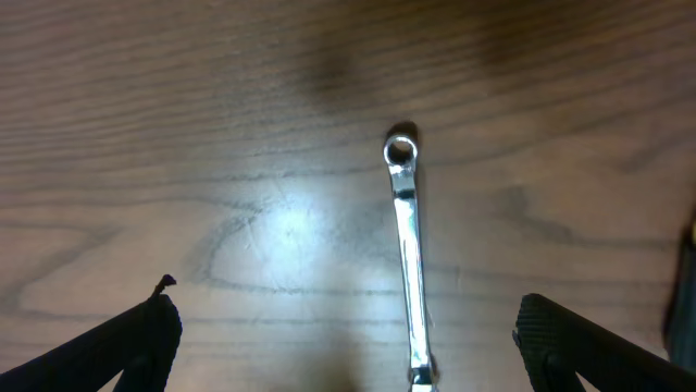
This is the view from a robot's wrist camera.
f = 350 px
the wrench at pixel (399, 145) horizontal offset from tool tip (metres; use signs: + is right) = 0.025
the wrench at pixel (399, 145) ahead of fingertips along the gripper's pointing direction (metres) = 0.087
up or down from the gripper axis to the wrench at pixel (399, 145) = up
